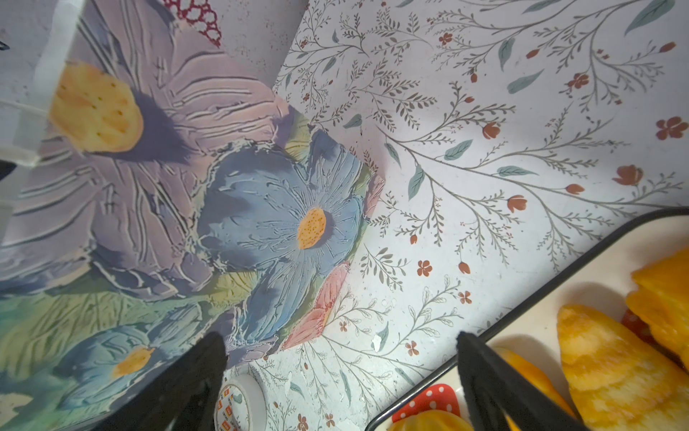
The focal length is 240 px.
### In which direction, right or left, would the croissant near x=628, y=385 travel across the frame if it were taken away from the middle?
right

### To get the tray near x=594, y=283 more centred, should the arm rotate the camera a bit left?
no

